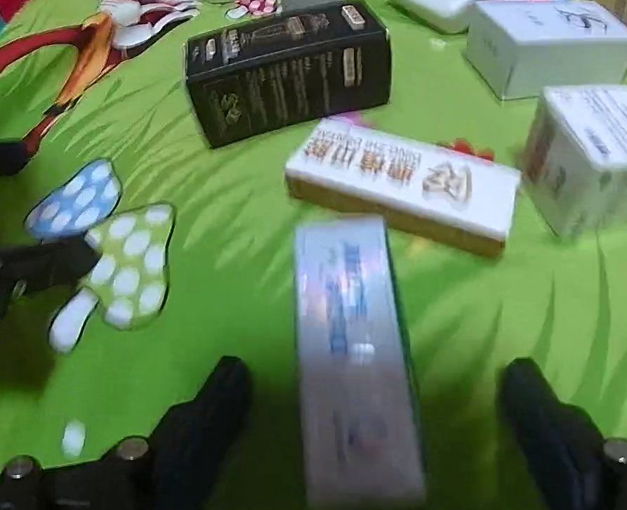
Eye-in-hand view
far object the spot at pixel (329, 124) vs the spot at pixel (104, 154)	the spot at pixel (104, 154)
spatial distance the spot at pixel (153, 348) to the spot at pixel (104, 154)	111 mm
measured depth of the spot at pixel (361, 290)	101 mm
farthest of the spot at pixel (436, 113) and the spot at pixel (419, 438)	the spot at pixel (436, 113)
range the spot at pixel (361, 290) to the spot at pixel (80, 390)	103 mm
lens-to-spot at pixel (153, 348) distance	133 mm
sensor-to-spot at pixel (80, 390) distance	127 mm
